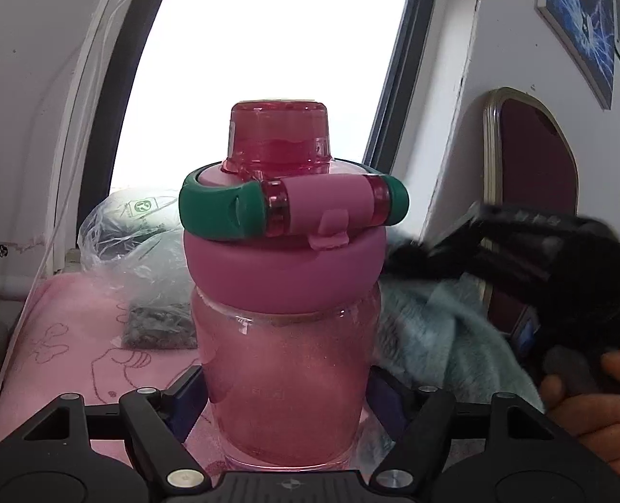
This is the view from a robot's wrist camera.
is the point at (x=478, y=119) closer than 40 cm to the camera No.
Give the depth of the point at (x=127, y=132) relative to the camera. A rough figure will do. Roughly 46 cm.
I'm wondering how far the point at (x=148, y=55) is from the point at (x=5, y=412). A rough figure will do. Roughly 48 cm.
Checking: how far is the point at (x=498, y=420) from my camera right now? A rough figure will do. Roughly 7 cm.
